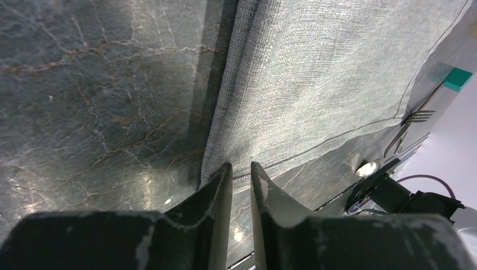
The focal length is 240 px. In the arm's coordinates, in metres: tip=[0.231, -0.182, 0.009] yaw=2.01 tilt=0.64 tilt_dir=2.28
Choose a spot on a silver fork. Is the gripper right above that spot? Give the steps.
Silver fork: pixel (419, 116)
Going straight down, the gripper lands at: (238, 164)
Error right in the image ≈ 0.380 m
Error up in the image ≈ -0.134 m, ignoring height (the point only appears above the landing spot because of the viewpoint)
Image right, in the arm's axes = (cos(yaw), sin(yaw)) = (cos(2.01), sin(2.01)) = (-0.425, 0.905)
Image up, in the arm's axes = (-sin(yaw), cos(yaw)) = (-0.905, -0.425)
Move = error right · image right + error up · image up = 0.380 · (-0.425, 0.905) + (-0.134) · (-0.905, -0.425) = (-0.040, 0.401) m
New position = tip + move = (0.231, -0.182) + (-0.040, 0.401) = (0.191, 0.219) m
Distance to move = √((-0.040)² + 0.401²) = 0.403 m
Lined up (within 0.02 m)? 0.403 ≥ 0.02, so no
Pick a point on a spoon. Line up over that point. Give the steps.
Spoon: pixel (367, 167)
Going straight down, the gripper lands at: (238, 164)
Error right in the image ≈ 0.250 m
Error up in the image ≈ -0.176 m
Image right, in the arm's axes = (cos(yaw), sin(yaw)) = (cos(2.01), sin(2.01)) = (-0.425, 0.905)
Image up, in the arm's axes = (-sin(yaw), cos(yaw)) = (-0.905, -0.425)
Move = error right · image right + error up · image up = 0.250 · (-0.425, 0.905) + (-0.176) · (-0.905, -0.425) = (0.053, 0.301) m
New position = tip + move = (0.231, -0.182) + (0.053, 0.301) = (0.284, 0.119) m
Distance to move = √(0.053² + 0.301²) = 0.306 m
Lined up already (within 0.02 m)? 0.306 ≥ 0.02, so no
